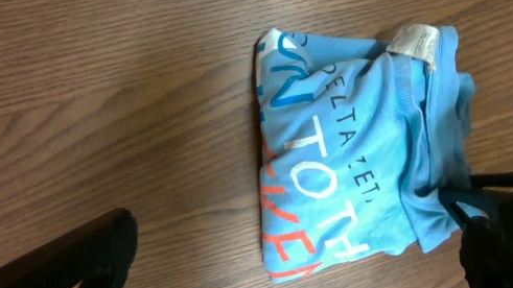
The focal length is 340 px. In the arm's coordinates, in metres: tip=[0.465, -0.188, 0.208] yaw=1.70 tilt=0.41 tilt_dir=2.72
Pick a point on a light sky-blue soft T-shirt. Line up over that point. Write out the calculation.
Light sky-blue soft T-shirt: pixel (365, 114)
Going straight down, the gripper lands at: (247, 120)
Error right in the image ~ 0.084 m
Error up in the image ~ 0.011 m
Image right, in the arm's axes = (cos(yaw), sin(yaw)) = (cos(1.70), sin(1.70)) = (-0.129, 0.992)
Image up, in the arm's axes = (-sin(yaw), cos(yaw)) = (-0.992, -0.129)
Move = error right * image right + error up * image up = 0.084 * (-0.129, 0.992) + 0.011 * (-0.992, -0.129) = (-0.022, 0.082) m
Target = tip + move = (0.465, -0.188) + (-0.022, 0.082) = (0.443, -0.106) m
Distance to move = sqrt((-0.022)**2 + 0.082**2) = 0.085 m
Lined up before the move (within 0.02 m)? 0.085 >= 0.02, so no
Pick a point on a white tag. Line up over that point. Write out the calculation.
White tag: pixel (416, 40)
Going straight down, the gripper lands at: (247, 120)
Error right in the image ~ 0.127 m
Error up in the image ~ 0.068 m
Image right, in the arm's axes = (cos(yaw), sin(yaw)) = (cos(1.70), sin(1.70)) = (-0.129, 0.992)
Image up, in the arm's axes = (-sin(yaw), cos(yaw)) = (-0.992, -0.129)
Move = error right * image right + error up * image up = 0.127 * (-0.129, 0.992) + 0.068 * (-0.992, -0.129) = (-0.084, 0.117) m
Target = tip + move = (0.465, -0.188) + (-0.084, 0.117) = (0.381, -0.071) m
Distance to move = sqrt((-0.084)**2 + 0.117**2) = 0.144 m
Lined up before the move (within 0.02 m)? 0.144 >= 0.02, so no
